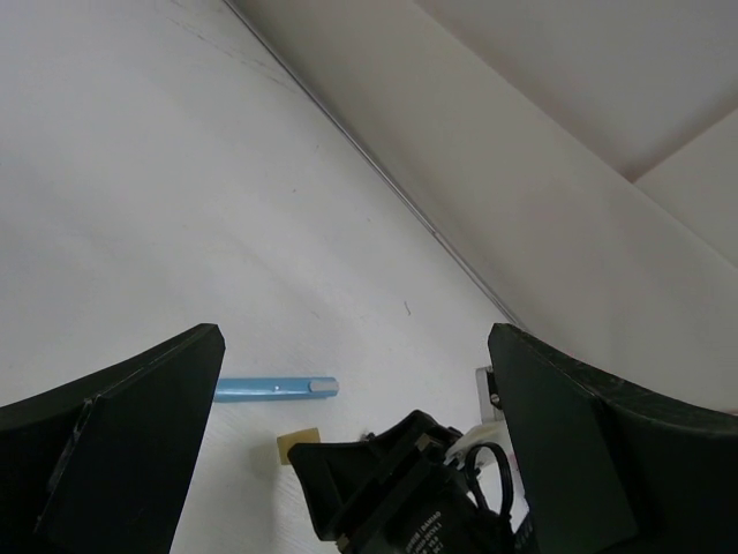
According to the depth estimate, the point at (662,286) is 696 millimeters from the camera.
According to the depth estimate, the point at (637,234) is 652 millimeters from the camera.
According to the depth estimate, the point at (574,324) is 800 millimeters from the camera.
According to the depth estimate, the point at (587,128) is 581 millimeters from the camera.
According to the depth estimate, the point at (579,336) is 815 millimeters from the camera.
